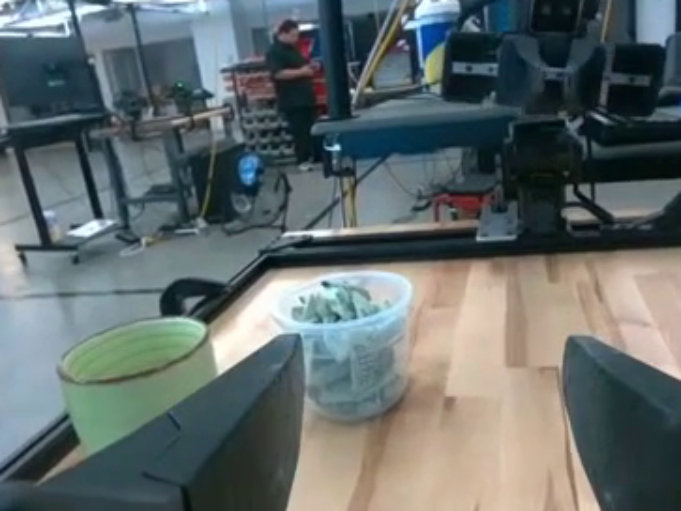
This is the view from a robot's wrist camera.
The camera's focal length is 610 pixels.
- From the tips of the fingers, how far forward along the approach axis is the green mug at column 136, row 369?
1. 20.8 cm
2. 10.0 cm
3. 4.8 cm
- 1.
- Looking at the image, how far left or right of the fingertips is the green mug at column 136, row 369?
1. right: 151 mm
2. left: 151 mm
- 2.
